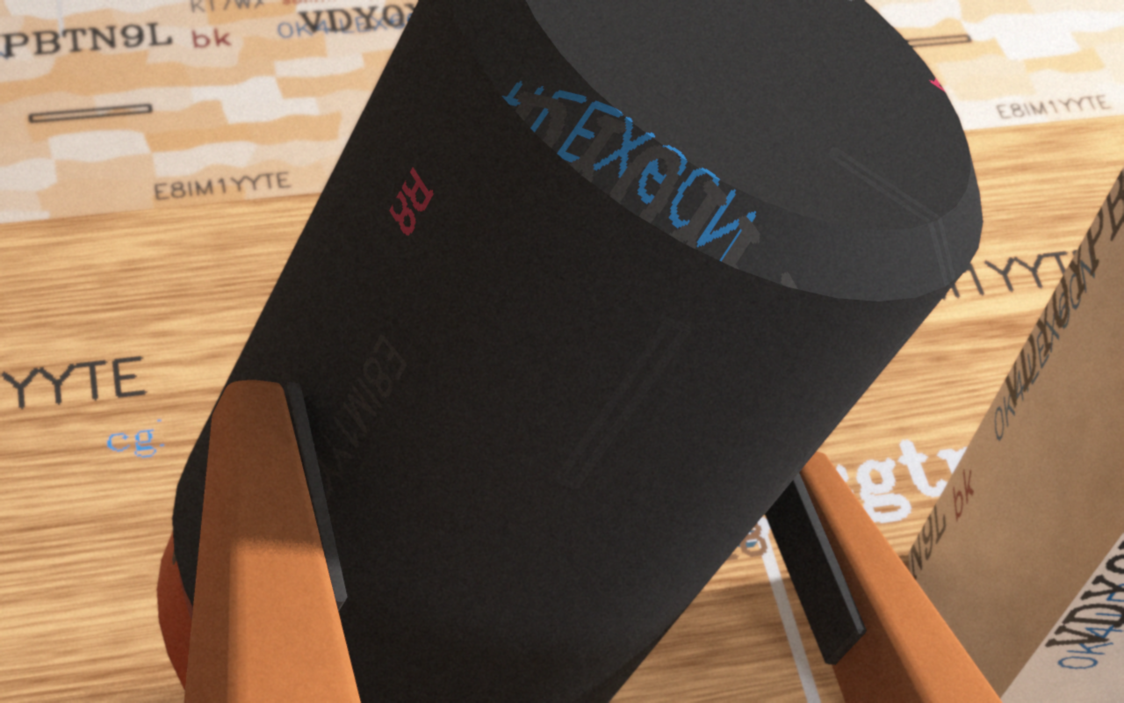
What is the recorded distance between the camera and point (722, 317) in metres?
0.216

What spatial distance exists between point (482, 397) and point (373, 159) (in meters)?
0.034

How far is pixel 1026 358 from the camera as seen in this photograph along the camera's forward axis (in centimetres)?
40.2

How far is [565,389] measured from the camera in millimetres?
226

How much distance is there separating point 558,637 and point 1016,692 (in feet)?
0.572

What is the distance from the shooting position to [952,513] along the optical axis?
0.447m

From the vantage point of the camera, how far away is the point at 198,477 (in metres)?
0.281

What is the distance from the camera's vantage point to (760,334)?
0.218m

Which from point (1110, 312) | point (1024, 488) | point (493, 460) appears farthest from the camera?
point (1024, 488)

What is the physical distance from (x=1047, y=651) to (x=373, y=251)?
0.205 m

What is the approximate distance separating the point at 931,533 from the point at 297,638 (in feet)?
0.915

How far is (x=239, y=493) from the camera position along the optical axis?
0.748 ft

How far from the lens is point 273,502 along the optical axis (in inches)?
9.02

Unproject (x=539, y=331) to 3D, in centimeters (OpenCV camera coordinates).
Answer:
(-0.3, -0.2, 22.2)

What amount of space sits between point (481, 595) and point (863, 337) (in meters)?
0.064

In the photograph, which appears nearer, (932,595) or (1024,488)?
(1024,488)

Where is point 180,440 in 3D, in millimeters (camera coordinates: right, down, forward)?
(-99, 23, 478)

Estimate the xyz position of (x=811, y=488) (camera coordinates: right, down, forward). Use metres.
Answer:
(0.039, 0.021, 0.284)

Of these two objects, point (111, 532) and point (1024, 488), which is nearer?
point (1024, 488)

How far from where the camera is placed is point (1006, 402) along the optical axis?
41.3cm

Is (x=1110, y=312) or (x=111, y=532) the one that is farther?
(x=111, y=532)

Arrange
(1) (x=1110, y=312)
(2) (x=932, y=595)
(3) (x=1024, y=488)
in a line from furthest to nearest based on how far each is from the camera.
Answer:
(2) (x=932, y=595) > (3) (x=1024, y=488) > (1) (x=1110, y=312)

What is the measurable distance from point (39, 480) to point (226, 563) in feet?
0.868
